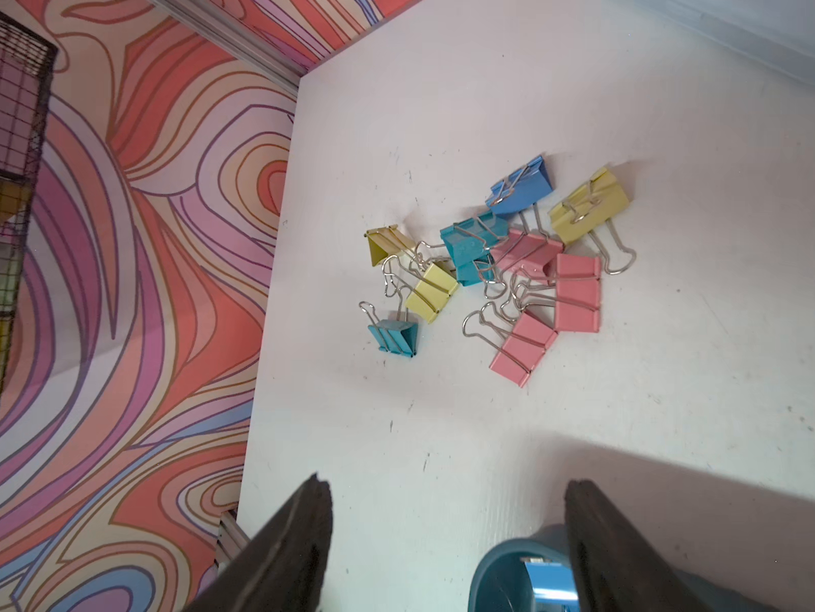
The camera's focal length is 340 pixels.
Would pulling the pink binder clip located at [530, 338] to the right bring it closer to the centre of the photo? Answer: No.
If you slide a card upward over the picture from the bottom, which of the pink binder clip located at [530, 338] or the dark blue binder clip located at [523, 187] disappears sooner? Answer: The pink binder clip.
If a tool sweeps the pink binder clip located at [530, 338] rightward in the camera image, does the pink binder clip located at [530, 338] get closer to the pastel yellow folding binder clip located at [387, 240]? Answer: No.
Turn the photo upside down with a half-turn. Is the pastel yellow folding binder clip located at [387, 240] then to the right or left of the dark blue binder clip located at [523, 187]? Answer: Right.
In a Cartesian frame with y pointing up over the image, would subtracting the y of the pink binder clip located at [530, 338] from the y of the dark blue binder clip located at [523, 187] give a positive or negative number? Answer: Positive.
